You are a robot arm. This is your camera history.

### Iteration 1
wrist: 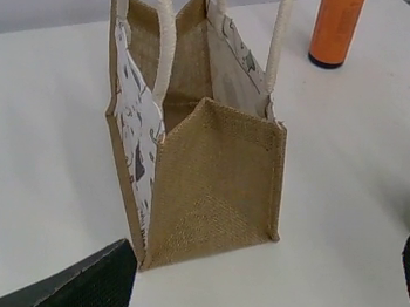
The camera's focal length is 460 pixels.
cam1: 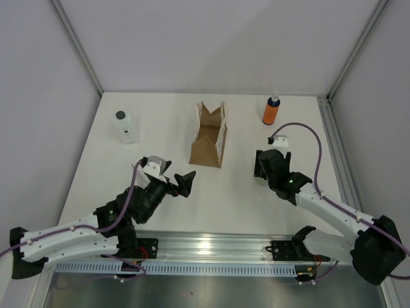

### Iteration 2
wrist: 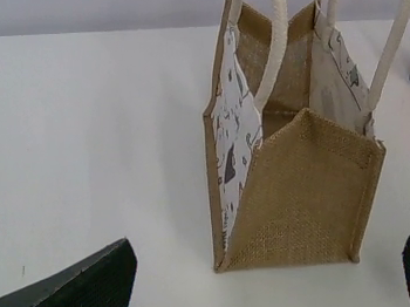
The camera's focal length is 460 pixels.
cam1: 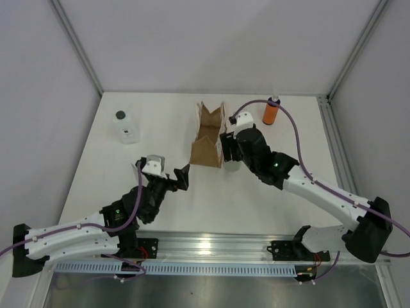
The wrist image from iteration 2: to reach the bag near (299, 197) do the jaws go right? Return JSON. {"answer": true}
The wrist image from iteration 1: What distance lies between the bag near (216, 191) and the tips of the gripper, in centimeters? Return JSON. {"answer_cm": 28}
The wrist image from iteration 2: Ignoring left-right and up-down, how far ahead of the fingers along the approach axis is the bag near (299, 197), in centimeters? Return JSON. {"answer_cm": 18}
